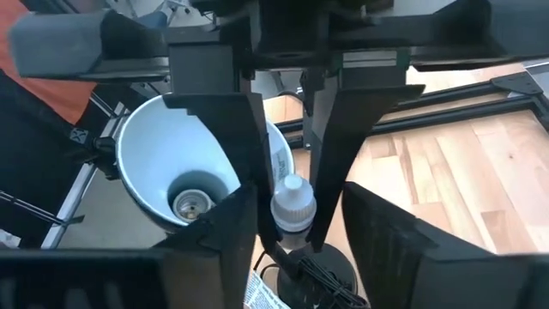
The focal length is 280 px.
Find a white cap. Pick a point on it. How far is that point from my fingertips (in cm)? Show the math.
Where the fingertips would meet: at (299, 201), depth: about 10.9 cm
White cap: at (292, 202), depth: about 10.3 cm
Ahead = object depth - fingertip depth = 10.3 - 10.9 = -0.6 cm
Right of the fingertips: about -0.3 cm
Down from the fingertips: about -0.1 cm
Distance = sqrt(ahead^2 + right^2 + down^2) = sqrt((-0.6)^2 + (-0.3)^2 + (-0.1)^2) = 0.7 cm
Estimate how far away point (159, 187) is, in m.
0.23
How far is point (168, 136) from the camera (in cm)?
22.9
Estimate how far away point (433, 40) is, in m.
0.10
